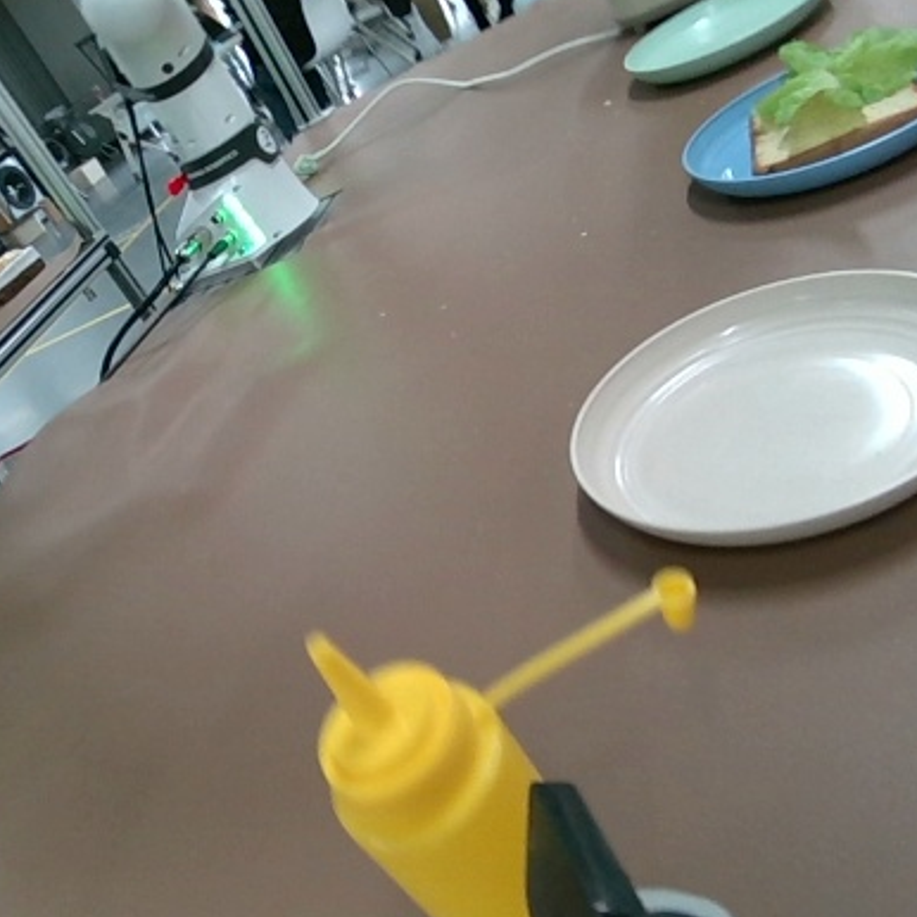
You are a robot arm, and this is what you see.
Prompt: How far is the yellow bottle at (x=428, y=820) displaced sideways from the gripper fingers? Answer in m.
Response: right by 0.035 meters

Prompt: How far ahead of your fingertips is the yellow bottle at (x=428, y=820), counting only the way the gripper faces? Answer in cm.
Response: about 4.4 centimeters

